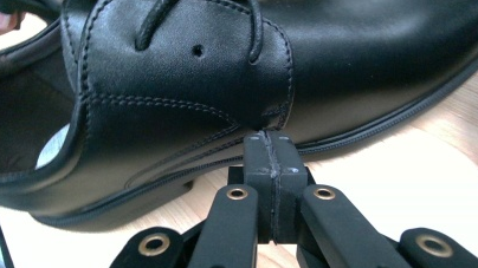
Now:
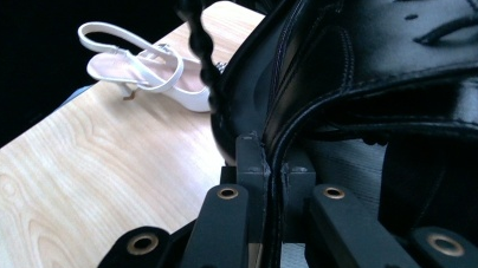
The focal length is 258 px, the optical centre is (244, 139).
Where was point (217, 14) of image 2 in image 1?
out of view
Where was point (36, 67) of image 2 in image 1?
out of view
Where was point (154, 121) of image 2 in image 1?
out of view
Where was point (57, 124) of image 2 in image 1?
out of view
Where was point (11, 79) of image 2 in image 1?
out of view
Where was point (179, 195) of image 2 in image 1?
out of view
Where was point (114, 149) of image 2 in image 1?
out of view
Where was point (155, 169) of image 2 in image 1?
out of view
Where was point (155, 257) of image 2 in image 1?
on the gripper
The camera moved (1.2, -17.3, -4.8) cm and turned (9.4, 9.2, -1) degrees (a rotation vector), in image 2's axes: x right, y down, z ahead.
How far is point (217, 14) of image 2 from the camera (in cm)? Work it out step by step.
In image 1: out of view, so can't triangulate
Depth ≈ 49.3 cm
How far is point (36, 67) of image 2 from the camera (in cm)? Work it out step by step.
In image 1: out of view, so can't triangulate
Depth ≈ 63.6 cm
